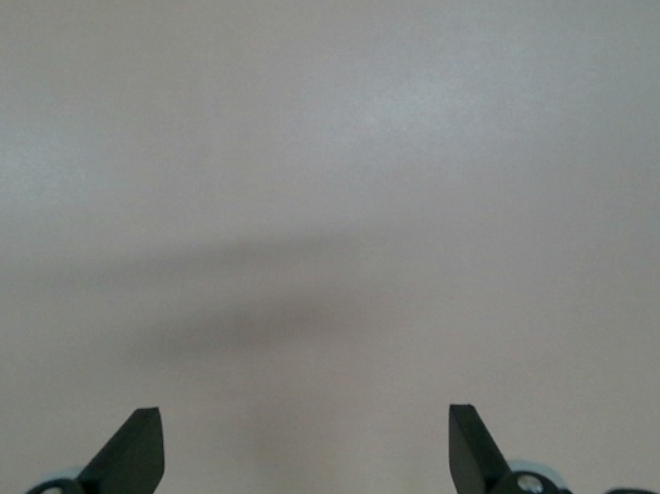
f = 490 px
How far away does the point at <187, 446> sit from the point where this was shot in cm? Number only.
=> 66.9
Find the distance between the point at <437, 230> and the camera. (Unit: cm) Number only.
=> 59.9
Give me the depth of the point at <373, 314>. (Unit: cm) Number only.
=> 62.3
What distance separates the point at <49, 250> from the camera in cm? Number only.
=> 62.8
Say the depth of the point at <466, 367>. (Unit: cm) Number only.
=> 63.0
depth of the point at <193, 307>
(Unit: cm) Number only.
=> 63.3
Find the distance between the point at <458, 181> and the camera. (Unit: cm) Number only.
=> 58.7
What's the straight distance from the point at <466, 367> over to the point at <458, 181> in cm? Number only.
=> 24.2
